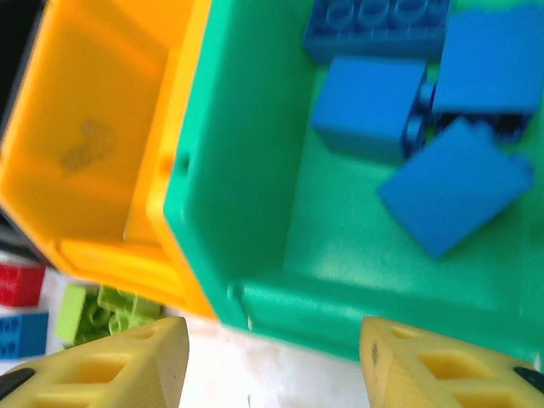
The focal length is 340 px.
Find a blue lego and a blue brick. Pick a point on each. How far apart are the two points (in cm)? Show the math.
Blue lego: pixel (460, 182), depth ≈ 11.2 cm
Blue brick: pixel (365, 116), depth ≈ 13.1 cm
Difference across the image ≈ 3.8 cm
Depth difference = 13.1 - 11.2 = 1.9 cm
Distance = √(difference across the image² + depth difference²) = √(3.8² + 1.9²) = 4.2 cm
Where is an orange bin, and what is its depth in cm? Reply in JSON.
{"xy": [91, 138], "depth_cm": 20.1}
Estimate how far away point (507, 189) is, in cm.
10.5
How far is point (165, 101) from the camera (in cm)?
23.5
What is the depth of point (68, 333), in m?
0.191
